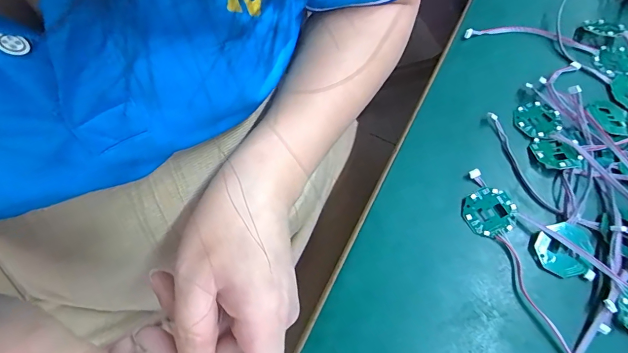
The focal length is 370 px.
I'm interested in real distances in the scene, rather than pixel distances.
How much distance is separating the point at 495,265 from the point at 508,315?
1.23 inches

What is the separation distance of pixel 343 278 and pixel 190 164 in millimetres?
124

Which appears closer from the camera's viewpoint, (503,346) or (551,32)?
(503,346)

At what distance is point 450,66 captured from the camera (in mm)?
316

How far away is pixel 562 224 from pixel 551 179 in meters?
0.035

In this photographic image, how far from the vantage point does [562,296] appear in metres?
0.242

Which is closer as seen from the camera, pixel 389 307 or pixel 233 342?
pixel 233 342

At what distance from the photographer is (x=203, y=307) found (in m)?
0.169

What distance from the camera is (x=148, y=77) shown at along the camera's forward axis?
0.156m

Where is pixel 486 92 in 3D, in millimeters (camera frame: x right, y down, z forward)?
(142, -69, 303)

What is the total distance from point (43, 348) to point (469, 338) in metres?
0.225

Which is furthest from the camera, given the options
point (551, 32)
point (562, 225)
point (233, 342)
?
point (551, 32)

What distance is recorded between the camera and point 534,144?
28.1cm

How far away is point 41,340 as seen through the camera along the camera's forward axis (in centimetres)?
15.2

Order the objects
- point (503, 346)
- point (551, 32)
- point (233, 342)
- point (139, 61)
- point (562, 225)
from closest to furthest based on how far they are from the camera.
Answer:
point (139, 61), point (233, 342), point (503, 346), point (562, 225), point (551, 32)

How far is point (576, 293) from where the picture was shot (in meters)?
0.240

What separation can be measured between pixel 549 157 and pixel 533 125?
0.092 ft

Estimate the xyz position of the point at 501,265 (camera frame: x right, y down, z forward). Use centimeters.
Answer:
(12.6, 6.0, 24.8)

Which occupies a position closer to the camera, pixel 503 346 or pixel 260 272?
pixel 260 272

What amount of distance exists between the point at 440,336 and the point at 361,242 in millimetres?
77

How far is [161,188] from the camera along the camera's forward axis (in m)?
0.227

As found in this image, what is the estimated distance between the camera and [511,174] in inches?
10.83

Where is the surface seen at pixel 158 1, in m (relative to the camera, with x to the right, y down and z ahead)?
(-0.059, -0.067, 0.140)
